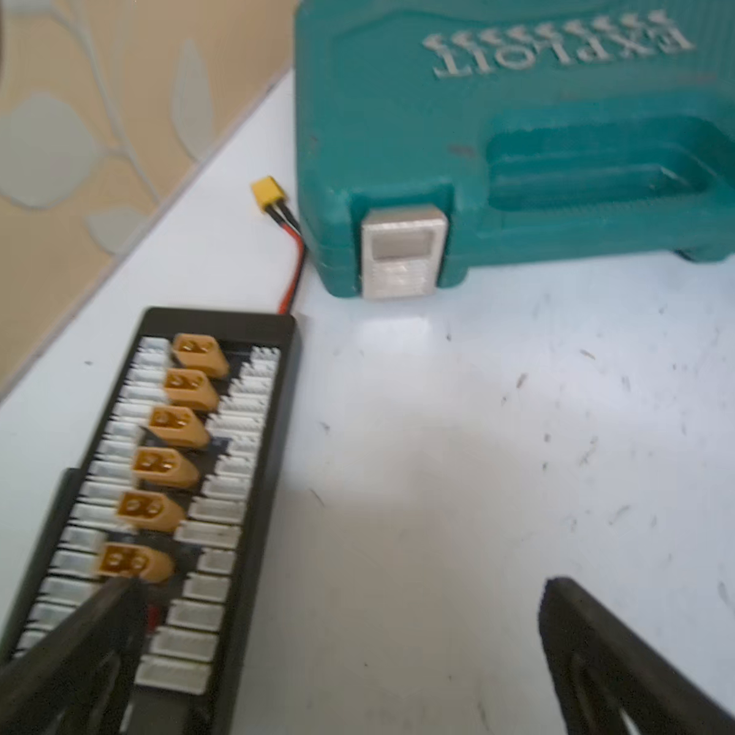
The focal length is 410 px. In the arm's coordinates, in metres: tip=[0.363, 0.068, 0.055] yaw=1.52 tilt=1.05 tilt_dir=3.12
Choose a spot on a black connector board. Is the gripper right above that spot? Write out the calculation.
Black connector board: at (170, 508)
Going straight down, the gripper lands at: (348, 616)
Offset right in the picture ≈ -0.055 m
Offset up in the picture ≈ 0.026 m
Picture right, in the arm's axes = (cos(yaw), sin(yaw)) = (cos(1.52), sin(1.52)) = (0.051, 0.999)
Picture up, in the arm's axes = (-sin(yaw), cos(yaw)) = (-0.999, 0.051)
Move = offset right × picture right + offset up × picture up = -0.055 × (0.051, 0.999) + 0.026 × (-0.999, 0.051) = (-0.029, -0.054) m
Goal = tip + move = (0.363, 0.068) + (-0.029, -0.054) = (0.334, 0.014) m
Distance to move = √((-0.029)² + (-0.054)²) = 0.061 m
Lined up (within 0.02 m)? 0.061 ≥ 0.02, so no
